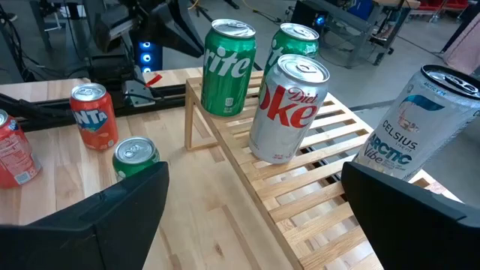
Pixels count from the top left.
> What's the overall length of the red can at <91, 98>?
I'd guess 12.8 cm.
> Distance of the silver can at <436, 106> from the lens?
That's 19.3 cm.
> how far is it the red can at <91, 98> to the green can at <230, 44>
28.2 cm
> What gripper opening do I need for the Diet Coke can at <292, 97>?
The Diet Coke can at <292, 97>: about 6.0 cm.
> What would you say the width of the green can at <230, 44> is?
6.0 cm
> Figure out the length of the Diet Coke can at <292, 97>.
Around 12.6 cm long.
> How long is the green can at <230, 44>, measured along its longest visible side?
About 12.4 cm.
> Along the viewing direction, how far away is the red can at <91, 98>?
The depth is 41.3 cm.
